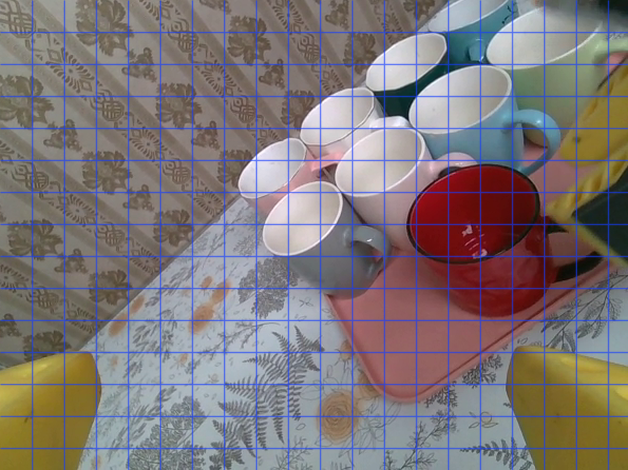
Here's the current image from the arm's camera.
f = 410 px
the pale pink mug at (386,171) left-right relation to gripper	right
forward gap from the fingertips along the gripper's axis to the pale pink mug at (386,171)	28.9 cm
